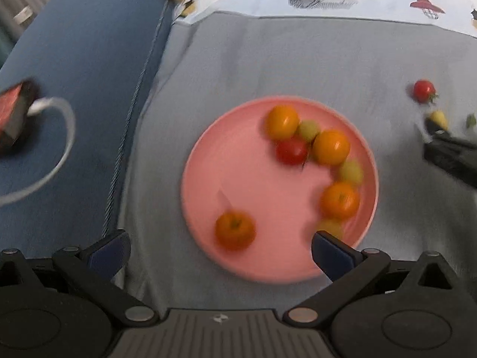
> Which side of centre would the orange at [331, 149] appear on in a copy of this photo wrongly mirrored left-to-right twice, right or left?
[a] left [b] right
b
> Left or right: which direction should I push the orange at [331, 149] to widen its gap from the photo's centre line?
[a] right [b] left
a
